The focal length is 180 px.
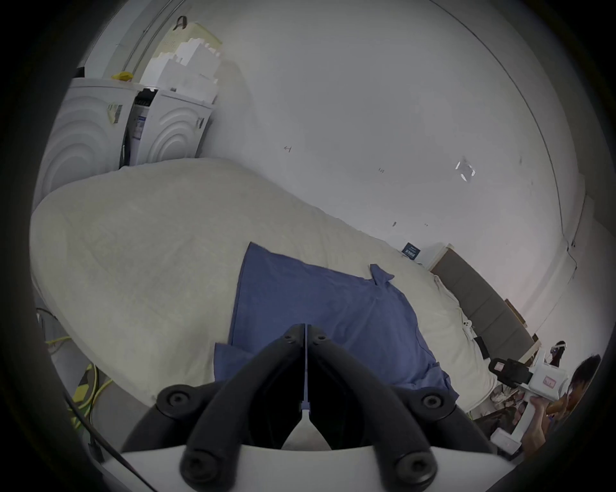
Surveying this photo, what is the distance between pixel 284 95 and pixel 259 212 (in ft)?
3.08

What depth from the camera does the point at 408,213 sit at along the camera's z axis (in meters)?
1.31

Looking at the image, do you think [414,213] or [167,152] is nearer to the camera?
[167,152]

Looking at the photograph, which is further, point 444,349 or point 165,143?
point 165,143

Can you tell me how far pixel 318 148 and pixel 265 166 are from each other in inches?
15.21

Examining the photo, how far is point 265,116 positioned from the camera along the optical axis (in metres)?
1.02

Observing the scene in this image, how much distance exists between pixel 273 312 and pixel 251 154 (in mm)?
1170

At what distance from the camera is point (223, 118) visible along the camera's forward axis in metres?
1.01

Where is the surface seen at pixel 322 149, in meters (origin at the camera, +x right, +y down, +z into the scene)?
(0.093, -0.661, 1.124)

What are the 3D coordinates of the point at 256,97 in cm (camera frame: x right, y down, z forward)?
(-36.0, -103.4, 95.1)

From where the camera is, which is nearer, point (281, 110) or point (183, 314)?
point (183, 314)

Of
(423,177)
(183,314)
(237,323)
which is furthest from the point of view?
(423,177)

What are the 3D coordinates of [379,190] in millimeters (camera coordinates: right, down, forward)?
(522, -417, 1237)

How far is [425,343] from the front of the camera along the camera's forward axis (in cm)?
48.9

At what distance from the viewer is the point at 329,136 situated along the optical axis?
1.08 m

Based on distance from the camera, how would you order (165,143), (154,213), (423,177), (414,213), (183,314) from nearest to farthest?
(183,314) → (154,213) → (165,143) → (423,177) → (414,213)

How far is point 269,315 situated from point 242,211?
0.41 metres

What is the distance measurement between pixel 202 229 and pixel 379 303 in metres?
0.57

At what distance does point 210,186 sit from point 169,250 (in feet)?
1.37

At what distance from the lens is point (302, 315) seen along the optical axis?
0.37 meters

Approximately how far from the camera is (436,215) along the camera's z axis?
1.30 m

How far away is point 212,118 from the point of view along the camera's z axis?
1.01 m

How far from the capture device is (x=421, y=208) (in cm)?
128.4
